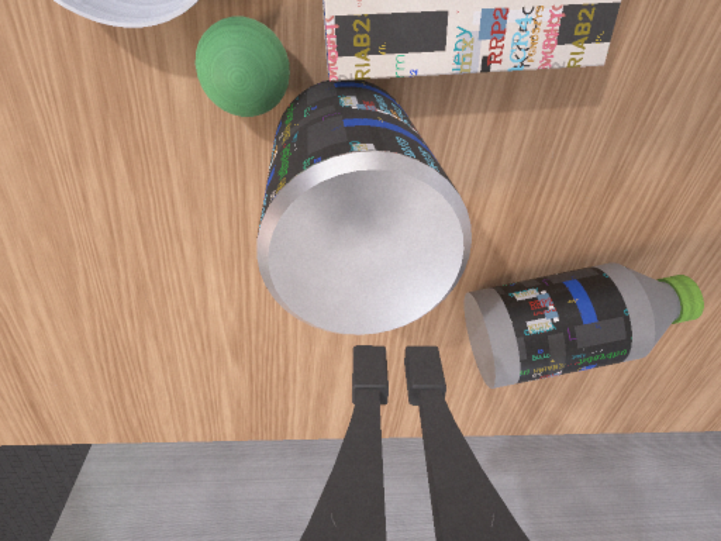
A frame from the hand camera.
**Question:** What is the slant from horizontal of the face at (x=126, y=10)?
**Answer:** 74°.

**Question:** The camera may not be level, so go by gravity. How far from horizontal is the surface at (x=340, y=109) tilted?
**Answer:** 90°.

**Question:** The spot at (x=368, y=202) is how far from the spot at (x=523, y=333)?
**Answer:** 16.3 cm.

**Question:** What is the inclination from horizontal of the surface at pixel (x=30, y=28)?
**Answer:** 0°.

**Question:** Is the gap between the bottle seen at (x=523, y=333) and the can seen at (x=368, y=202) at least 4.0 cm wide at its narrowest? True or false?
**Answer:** True.

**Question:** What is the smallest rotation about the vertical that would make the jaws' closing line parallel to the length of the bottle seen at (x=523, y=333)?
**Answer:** 11°.

